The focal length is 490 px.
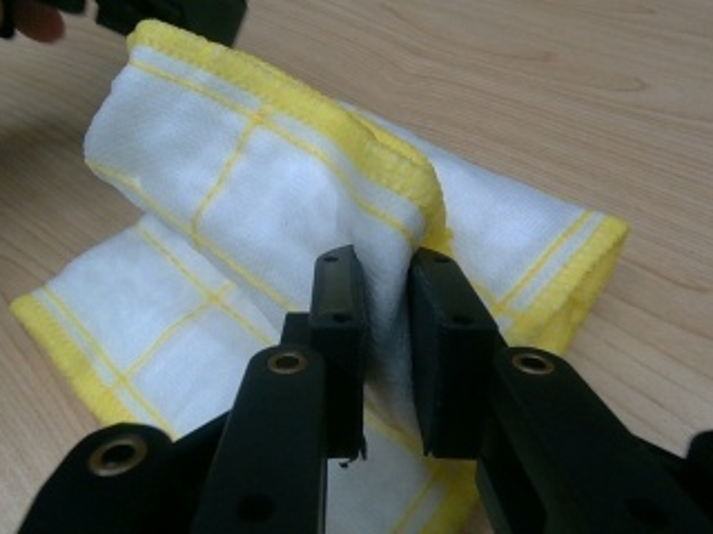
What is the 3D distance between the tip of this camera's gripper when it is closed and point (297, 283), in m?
0.02

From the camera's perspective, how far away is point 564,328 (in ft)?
0.43

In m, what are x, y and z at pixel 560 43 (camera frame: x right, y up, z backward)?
(0.097, 0.107, -0.235)

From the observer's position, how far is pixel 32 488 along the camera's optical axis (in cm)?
12.4

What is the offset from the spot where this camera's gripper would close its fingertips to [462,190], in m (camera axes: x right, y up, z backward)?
(0.027, 0.029, -0.028)

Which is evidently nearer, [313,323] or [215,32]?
[313,323]

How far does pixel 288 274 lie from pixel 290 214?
0.01 m

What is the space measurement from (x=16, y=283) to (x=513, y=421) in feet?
0.57

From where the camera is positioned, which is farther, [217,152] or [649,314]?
[649,314]

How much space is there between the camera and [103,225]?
0.18 metres

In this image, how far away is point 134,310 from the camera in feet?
0.49

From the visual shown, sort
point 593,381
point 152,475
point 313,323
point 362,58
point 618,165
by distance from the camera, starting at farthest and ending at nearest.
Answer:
point 362,58 → point 618,165 → point 593,381 → point 313,323 → point 152,475

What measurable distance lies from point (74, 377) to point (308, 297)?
8.5 cm

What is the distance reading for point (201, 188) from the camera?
107mm

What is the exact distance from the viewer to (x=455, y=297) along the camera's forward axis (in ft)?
0.26

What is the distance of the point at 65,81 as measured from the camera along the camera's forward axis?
0.789ft

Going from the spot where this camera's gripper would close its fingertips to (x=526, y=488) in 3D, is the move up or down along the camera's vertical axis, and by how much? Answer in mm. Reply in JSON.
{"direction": "down", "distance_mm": 23}

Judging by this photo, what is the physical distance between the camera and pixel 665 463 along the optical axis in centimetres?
5.9

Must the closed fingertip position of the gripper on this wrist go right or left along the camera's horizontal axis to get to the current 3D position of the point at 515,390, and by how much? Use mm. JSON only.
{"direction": "right", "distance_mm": 17}

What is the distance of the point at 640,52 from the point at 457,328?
22.2 centimetres

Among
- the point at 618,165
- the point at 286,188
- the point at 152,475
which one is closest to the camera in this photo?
the point at 152,475

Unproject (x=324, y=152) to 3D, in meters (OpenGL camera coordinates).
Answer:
(-0.007, 0.024, -0.100)

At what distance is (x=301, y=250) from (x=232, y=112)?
39 millimetres

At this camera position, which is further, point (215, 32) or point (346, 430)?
point (215, 32)

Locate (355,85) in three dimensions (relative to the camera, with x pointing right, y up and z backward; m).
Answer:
(-0.001, 0.084, -0.224)

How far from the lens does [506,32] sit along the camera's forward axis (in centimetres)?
24.4

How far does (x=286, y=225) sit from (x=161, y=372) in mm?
68
